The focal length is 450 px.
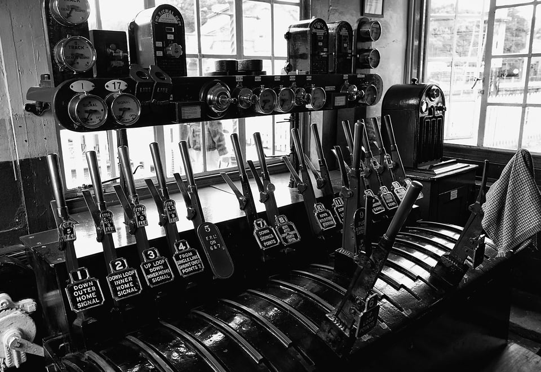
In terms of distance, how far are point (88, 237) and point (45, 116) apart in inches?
30.1

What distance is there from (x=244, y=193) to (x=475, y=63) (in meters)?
3.37

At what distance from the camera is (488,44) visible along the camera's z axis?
4352 millimetres

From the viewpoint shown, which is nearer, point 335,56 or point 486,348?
point 486,348

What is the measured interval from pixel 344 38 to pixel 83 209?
1995mm

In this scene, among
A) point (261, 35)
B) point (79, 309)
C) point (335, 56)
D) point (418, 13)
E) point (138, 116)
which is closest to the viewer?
point (79, 309)

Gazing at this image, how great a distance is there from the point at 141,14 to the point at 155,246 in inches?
42.7

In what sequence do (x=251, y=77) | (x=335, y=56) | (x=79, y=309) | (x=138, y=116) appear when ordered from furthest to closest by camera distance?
(x=335, y=56), (x=251, y=77), (x=138, y=116), (x=79, y=309)

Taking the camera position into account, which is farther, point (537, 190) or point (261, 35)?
point (261, 35)

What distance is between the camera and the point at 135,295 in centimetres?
179

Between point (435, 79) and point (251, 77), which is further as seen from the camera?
point (435, 79)

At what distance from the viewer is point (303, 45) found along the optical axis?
2.84m

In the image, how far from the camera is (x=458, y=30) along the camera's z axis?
4.51m

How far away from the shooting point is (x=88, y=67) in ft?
6.08

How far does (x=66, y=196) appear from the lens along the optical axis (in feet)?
8.77

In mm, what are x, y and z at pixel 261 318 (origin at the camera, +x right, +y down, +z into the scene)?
(-36, 551, 1848)

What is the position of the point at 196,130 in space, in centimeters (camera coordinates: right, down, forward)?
(-55, -41, 330)

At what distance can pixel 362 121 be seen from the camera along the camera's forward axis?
240 cm

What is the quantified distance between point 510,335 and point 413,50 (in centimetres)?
278

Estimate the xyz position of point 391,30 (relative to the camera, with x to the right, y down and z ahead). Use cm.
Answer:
(117, -151, 433)

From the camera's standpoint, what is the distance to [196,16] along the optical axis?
3.14 meters

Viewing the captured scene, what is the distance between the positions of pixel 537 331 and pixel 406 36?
2929 mm

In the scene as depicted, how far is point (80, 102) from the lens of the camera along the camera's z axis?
180 cm
